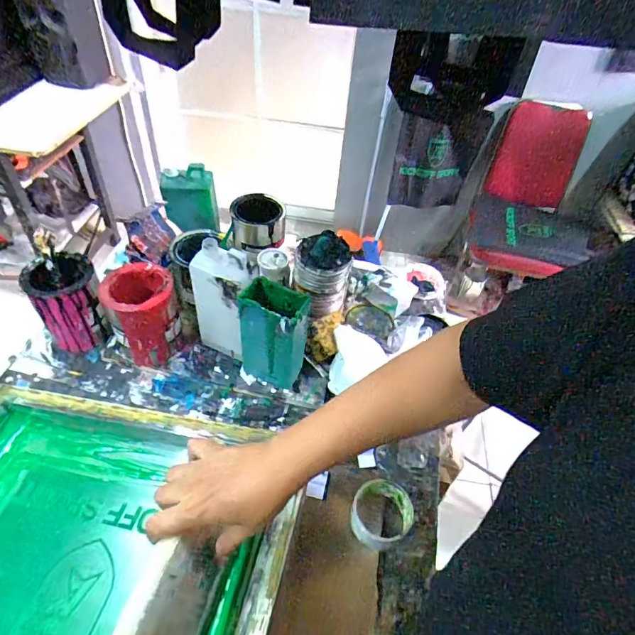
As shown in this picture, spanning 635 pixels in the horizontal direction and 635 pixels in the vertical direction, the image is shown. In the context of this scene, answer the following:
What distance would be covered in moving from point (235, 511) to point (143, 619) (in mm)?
109

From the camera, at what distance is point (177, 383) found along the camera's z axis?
746mm

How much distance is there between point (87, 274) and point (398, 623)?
0.70 metres

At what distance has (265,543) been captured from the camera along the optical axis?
491 millimetres

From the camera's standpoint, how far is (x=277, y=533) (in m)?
0.50

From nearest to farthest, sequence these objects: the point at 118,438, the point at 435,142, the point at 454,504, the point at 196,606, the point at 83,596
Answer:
the point at 196,606 < the point at 83,596 < the point at 118,438 < the point at 454,504 < the point at 435,142

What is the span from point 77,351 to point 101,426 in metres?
0.18

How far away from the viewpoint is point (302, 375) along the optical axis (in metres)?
0.74

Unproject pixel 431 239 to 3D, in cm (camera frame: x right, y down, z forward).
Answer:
(65.6, -45.2, 247.7)

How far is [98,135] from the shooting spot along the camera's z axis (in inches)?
78.27

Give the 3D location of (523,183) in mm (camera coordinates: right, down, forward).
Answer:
(737, -478, 1537)

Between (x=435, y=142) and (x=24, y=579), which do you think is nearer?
(x=24, y=579)

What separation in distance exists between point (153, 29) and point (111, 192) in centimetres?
176.8

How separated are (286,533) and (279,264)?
0.47 m

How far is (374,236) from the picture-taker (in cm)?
233.7

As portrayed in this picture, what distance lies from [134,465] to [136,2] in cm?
62.4

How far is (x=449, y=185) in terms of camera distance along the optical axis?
2083 millimetres

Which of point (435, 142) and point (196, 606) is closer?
point (196, 606)

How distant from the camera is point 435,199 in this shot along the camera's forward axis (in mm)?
2134

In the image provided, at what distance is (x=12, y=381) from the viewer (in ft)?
2.37

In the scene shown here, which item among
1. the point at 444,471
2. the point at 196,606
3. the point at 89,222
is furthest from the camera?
the point at 89,222

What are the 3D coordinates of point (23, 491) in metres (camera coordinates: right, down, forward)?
(-0.394, 0.233, 0.577)

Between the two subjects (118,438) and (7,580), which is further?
(118,438)
